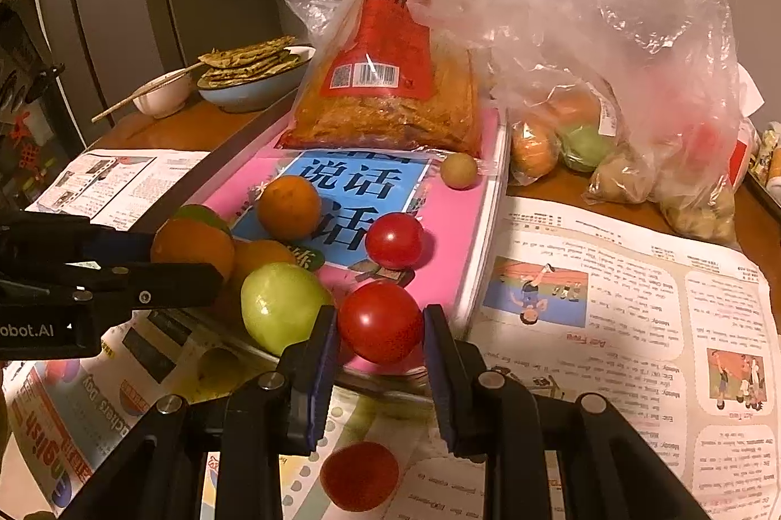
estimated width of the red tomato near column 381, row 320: 0.03 m
